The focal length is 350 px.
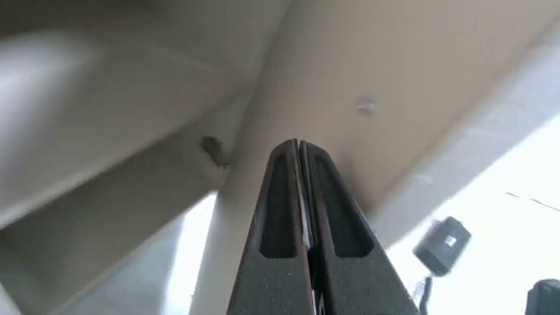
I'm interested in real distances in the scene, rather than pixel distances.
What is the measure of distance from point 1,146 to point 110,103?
0.422ft

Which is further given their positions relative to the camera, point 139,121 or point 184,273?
point 184,273

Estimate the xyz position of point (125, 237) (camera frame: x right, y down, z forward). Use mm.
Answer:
(-279, 145, 616)

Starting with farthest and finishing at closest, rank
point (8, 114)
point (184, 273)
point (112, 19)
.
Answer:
1. point (184, 273)
2. point (112, 19)
3. point (8, 114)

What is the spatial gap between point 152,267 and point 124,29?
1.542ft

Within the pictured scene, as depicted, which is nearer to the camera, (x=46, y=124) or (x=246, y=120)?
(x=46, y=124)

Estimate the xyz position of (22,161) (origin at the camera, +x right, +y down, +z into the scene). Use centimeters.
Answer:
(-26.3, 0.4, 34.7)

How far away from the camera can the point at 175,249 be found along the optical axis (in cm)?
76.5

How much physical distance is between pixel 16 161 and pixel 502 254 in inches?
46.88

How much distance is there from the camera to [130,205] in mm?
655

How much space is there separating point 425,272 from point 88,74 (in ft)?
2.972

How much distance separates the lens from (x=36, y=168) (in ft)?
1.145

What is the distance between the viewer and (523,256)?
3.426 ft

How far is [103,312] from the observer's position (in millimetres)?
632

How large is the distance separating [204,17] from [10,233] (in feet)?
1.495

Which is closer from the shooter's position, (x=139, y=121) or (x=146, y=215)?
(x=139, y=121)

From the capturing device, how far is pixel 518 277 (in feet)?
3.329

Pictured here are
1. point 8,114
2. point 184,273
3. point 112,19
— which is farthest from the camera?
point 184,273

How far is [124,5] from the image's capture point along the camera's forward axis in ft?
1.820

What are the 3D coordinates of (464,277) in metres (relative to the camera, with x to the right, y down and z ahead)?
(0.514, 0.335, 0.963)

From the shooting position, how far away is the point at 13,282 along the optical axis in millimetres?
500

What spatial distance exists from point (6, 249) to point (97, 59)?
0.331m

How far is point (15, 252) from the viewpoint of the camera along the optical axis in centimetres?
52.4
